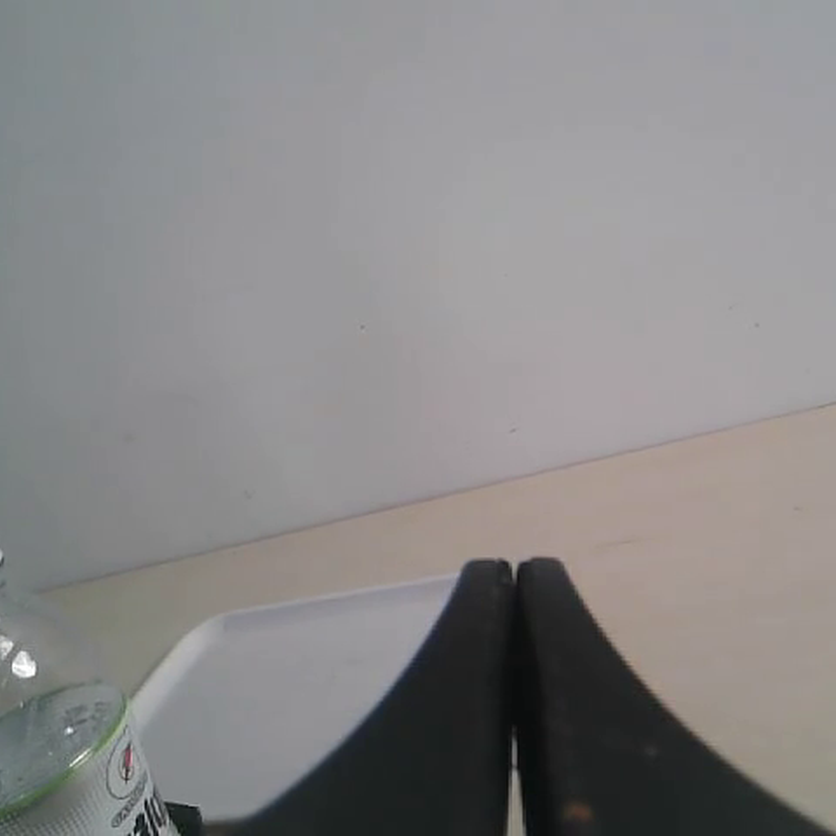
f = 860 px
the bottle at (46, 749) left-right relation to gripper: Left.
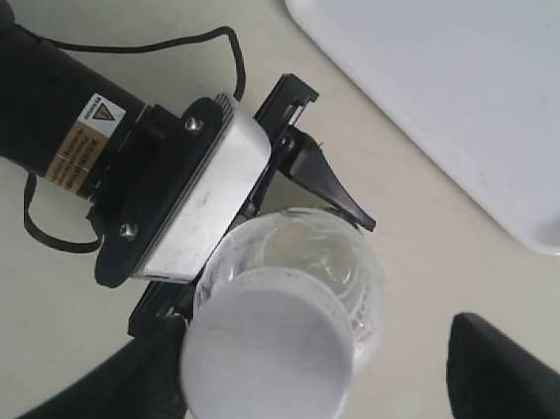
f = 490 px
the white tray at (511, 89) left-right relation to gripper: Right.
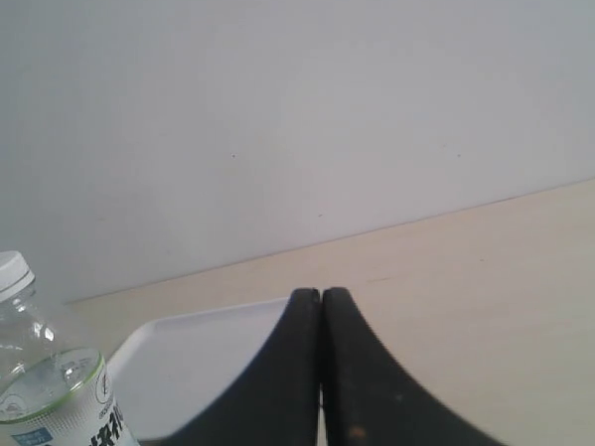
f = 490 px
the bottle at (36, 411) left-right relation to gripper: Left.
